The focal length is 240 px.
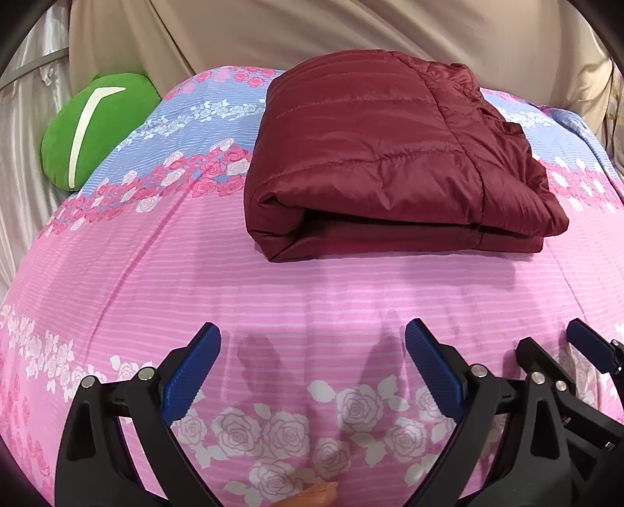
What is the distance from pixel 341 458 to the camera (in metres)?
0.089

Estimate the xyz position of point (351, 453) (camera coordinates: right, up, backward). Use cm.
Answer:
(2.0, -10.0, -9.0)

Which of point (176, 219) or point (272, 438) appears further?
point (176, 219)

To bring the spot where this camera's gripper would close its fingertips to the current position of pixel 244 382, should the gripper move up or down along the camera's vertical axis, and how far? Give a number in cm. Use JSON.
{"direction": "down", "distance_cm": 3.7}

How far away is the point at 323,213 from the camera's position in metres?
0.150

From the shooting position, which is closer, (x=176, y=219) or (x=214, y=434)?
(x=214, y=434)

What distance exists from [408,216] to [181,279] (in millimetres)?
167

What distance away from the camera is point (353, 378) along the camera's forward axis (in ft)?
0.384

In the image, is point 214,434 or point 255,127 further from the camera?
point 255,127

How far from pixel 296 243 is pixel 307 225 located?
0.014 meters

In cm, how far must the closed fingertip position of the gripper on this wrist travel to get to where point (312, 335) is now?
1.2

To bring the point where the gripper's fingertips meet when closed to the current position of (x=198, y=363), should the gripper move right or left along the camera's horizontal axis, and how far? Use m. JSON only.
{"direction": "left", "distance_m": 0.047}

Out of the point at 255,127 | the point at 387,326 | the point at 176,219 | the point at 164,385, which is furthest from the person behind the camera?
the point at 255,127

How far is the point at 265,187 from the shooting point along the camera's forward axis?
0.131m

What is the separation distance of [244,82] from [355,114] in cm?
38.0

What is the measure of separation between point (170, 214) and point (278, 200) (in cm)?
15.3

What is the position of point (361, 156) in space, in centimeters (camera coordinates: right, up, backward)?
(3.0, 5.9, -13.2)

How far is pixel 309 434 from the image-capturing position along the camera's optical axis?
0.099 metres

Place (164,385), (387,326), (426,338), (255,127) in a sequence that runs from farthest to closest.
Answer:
(255,127) → (387,326) → (426,338) → (164,385)

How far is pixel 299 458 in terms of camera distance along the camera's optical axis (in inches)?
3.58

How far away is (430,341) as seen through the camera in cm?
8.9

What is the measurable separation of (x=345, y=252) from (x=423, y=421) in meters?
0.122

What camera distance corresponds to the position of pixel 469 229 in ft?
0.466

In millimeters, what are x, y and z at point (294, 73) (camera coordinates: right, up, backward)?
(-21, 218, -227)

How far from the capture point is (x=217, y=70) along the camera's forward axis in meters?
0.376

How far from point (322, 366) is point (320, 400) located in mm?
20

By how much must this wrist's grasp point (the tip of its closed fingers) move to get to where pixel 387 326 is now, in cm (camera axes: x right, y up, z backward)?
(4.6, -0.8, -0.5)
